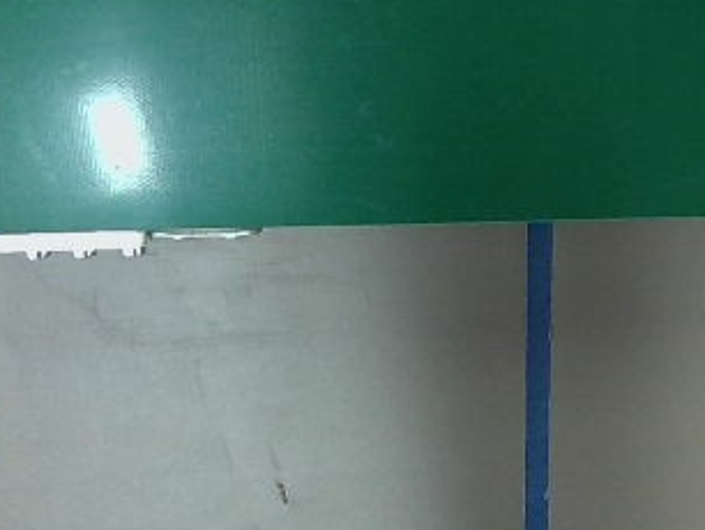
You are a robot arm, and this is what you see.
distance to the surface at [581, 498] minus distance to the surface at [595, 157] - 10.3 centimetres
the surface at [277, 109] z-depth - 33.0 centimetres
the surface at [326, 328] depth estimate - 41.9 centimetres
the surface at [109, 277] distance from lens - 41.6 centimetres
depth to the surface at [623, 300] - 41.4 centimetres
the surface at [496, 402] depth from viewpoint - 42.4 centimetres
